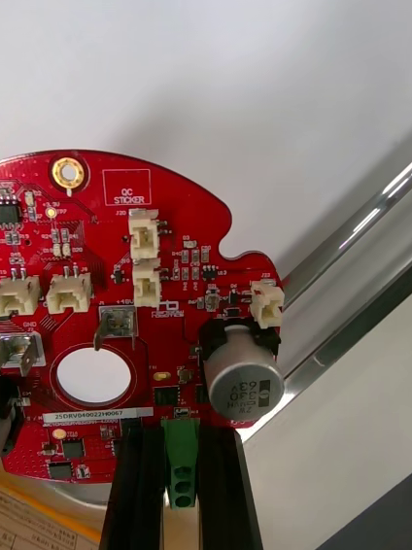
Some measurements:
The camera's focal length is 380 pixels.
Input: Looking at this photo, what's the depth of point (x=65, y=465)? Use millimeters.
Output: Approx. 115 millimeters
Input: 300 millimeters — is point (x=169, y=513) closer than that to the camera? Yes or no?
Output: Yes
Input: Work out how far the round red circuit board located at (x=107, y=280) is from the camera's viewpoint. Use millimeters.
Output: Approx. 95 millimeters
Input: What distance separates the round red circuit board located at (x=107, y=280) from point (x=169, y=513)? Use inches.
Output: Approx. 6.9 inches
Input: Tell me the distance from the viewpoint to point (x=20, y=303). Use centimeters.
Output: Approx. 8.8 centimeters
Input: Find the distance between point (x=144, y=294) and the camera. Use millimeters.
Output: Approx. 93 millimeters
